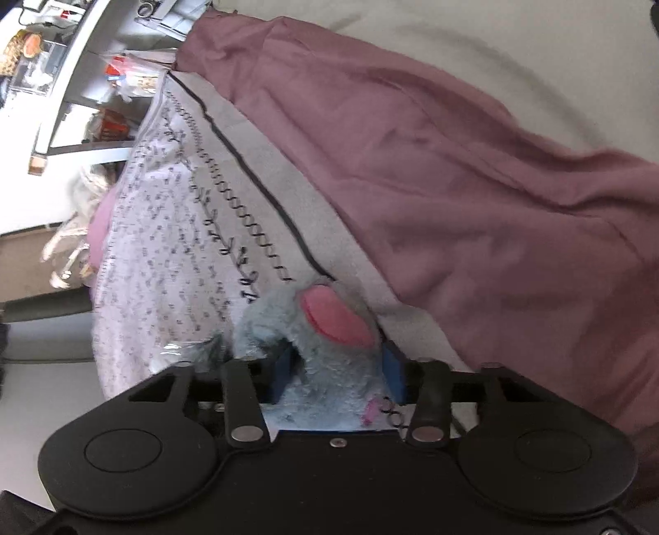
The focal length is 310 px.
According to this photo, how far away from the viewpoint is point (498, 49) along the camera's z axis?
128 millimetres

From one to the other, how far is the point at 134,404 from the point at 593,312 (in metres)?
0.147

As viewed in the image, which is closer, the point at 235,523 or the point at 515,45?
the point at 235,523

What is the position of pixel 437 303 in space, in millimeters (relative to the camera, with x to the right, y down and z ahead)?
(47, 15, 142)

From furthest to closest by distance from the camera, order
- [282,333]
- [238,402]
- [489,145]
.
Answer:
[282,333] → [489,145] → [238,402]

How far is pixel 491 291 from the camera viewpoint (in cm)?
11.5

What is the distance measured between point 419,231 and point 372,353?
5.8 cm

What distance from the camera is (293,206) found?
208 millimetres

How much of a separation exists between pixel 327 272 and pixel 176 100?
369 mm

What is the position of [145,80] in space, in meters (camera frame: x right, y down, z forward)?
(-0.513, -0.511, 0.579)

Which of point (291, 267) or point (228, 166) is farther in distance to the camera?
point (228, 166)

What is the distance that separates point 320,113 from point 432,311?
13.1 centimetres

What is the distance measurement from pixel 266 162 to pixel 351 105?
0.318 feet

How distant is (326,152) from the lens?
173 millimetres

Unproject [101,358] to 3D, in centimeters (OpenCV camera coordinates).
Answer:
(-58.3, 21.2, 56.8)

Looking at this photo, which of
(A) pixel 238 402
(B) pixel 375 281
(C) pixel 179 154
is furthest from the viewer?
(C) pixel 179 154

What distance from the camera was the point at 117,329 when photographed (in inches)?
18.62

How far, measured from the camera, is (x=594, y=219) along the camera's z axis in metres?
0.081

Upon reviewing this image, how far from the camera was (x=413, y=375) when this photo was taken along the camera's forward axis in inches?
3.61

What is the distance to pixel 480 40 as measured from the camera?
133mm

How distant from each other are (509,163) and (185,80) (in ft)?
1.401

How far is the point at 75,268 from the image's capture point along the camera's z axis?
698 millimetres
